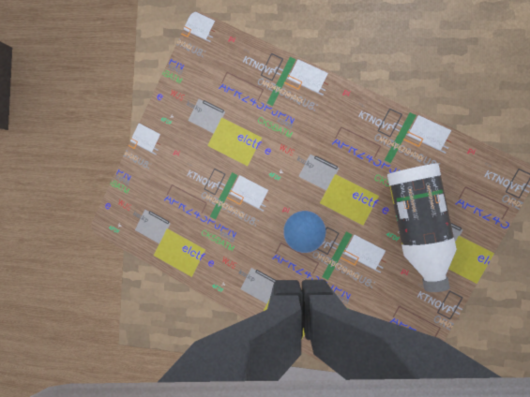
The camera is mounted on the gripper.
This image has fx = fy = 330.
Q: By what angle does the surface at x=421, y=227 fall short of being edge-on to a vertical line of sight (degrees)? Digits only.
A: 68
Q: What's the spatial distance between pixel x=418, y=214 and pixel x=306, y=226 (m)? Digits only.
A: 0.136
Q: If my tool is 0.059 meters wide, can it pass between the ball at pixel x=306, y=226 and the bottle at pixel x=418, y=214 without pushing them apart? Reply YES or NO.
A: YES
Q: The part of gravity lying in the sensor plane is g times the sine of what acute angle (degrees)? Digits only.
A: 9
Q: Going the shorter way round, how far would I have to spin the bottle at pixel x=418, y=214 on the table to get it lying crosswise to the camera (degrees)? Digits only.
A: 78
